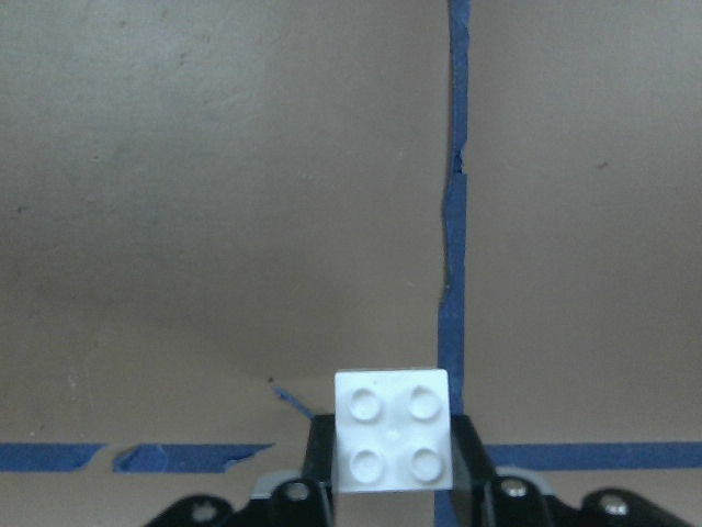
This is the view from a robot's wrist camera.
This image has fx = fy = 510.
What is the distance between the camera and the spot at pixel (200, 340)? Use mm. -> about 183 mm
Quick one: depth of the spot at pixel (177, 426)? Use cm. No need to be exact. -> about 18 cm
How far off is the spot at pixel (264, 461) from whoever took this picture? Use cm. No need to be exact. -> about 18 cm
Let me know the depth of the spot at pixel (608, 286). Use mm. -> about 193 mm
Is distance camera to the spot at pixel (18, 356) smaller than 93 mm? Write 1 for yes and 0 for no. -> 0
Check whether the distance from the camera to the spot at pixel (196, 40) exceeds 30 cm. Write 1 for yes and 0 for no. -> 0
